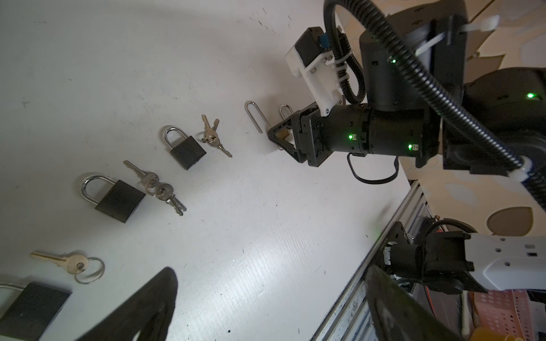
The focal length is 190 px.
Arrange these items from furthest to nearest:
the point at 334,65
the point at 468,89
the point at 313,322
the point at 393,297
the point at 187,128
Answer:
the point at 313,322 > the point at 187,128 > the point at 334,65 > the point at 468,89 > the point at 393,297

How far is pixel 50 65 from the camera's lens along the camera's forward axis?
19.1 centimetres

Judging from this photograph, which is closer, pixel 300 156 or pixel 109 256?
pixel 109 256

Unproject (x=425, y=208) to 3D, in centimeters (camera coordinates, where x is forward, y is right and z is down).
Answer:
(59.1, 47.7, 11.1)

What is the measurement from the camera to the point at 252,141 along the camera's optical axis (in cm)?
30.1

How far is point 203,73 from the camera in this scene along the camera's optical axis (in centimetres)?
28.1

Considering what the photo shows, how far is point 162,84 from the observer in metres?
0.246

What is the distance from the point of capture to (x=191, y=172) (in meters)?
0.241

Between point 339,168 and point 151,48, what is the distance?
371 mm

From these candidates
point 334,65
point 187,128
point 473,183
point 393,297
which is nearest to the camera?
point 393,297

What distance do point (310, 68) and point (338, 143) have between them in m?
0.090

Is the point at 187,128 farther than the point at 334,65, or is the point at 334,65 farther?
the point at 187,128

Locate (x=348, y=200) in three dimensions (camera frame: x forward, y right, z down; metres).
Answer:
(0.399, 0.160, 0.058)

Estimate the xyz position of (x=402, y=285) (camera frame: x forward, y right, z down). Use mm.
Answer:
(413, 283, 234)

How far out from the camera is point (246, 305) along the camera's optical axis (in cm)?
24.2

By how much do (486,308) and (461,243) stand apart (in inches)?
18.97

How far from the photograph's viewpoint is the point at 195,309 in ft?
0.695

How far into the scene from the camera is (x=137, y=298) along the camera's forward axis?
7.2cm

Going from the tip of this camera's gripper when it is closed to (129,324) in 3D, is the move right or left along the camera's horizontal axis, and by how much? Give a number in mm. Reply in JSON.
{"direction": "left", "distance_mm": 48}

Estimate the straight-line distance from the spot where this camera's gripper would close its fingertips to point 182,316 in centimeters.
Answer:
17.5

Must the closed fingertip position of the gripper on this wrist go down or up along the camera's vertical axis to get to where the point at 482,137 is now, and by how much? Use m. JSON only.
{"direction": "up", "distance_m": 0.071}

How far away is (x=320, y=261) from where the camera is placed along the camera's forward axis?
0.321 m

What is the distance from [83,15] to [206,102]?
0.151m

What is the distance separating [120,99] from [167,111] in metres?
0.048

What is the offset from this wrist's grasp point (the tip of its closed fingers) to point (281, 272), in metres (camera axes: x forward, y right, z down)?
(0.185, 0.015, 0.089)

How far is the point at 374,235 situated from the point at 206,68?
45.0cm

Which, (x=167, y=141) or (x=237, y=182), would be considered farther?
(x=237, y=182)
